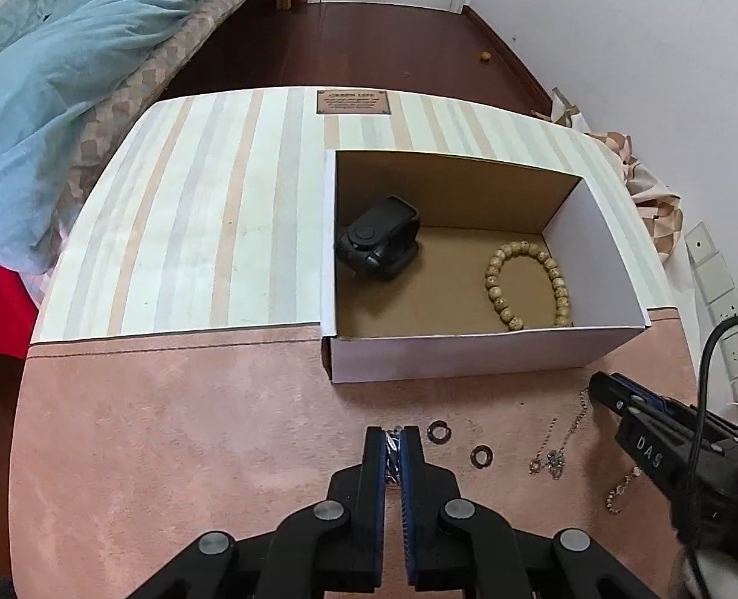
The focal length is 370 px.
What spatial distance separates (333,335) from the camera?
15.0 cm

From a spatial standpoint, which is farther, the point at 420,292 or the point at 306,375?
the point at 420,292

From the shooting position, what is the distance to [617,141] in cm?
65.0

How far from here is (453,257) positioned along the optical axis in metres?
0.260

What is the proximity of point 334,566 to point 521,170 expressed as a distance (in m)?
0.240

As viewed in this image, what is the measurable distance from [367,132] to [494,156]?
0.402 feet

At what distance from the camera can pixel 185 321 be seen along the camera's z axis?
0.731 ft

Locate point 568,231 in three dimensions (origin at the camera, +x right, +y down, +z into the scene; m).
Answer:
(0.146, -0.054, 0.244)

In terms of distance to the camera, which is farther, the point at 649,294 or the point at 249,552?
the point at 649,294

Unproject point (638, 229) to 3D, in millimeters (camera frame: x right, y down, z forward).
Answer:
(279, -83, 309)

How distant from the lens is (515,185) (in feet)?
0.767

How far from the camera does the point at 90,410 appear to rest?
0.612 feet

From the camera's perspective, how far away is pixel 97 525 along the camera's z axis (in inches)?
5.96

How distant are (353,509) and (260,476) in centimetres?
13.3

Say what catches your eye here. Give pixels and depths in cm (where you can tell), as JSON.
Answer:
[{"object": "wooden bead bracelet", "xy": [528, 284]}, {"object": "pink mat", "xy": [174, 442], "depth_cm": 18.5}, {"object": "striped table", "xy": [204, 221], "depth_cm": 26.3}, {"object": "thin necklace", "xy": [555, 459]}, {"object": "black watch", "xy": [377, 238], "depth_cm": 19.5}, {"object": "white cardboard box", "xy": [483, 350], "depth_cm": 17.4}]

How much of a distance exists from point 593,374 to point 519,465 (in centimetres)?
8.3

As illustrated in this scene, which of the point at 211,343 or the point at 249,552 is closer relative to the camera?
the point at 249,552

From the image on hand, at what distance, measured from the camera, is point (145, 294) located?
0.230 meters
